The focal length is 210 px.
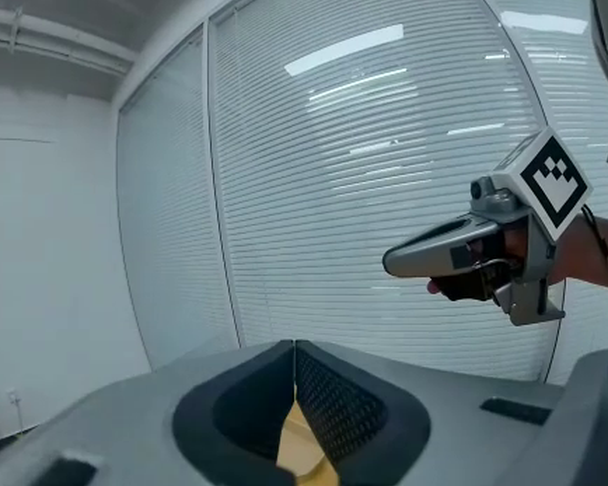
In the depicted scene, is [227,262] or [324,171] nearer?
[324,171]

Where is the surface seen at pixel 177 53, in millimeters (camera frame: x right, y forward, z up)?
(-705, 828, 1076)

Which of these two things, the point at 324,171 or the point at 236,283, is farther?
the point at 236,283

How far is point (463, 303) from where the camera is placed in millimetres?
481

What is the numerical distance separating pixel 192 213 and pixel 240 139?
38.1 centimetres

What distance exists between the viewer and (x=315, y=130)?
23.52 inches

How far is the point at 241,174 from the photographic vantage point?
72.7cm

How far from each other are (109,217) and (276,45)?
1561mm

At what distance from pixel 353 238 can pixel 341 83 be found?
0.473m

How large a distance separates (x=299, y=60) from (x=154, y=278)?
4.191ft

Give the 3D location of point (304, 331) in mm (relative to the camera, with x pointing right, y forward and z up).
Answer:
(4, 696, -304)

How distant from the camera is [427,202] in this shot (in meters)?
0.499

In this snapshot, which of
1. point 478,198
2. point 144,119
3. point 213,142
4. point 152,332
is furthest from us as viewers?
point 152,332

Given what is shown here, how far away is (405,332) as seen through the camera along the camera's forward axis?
1.823ft

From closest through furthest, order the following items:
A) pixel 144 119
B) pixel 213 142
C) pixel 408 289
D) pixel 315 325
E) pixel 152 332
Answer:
pixel 408 289 < pixel 315 325 < pixel 213 142 < pixel 144 119 < pixel 152 332

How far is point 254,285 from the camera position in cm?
76.2

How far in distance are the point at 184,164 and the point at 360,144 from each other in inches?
29.90

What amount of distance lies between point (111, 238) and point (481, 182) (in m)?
1.893

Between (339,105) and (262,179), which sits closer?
(339,105)

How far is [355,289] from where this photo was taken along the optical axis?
607mm

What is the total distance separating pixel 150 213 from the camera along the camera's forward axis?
3.285ft

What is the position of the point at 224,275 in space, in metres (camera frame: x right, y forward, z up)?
(-0.305, 0.779, -0.126)

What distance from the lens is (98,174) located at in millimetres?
1139
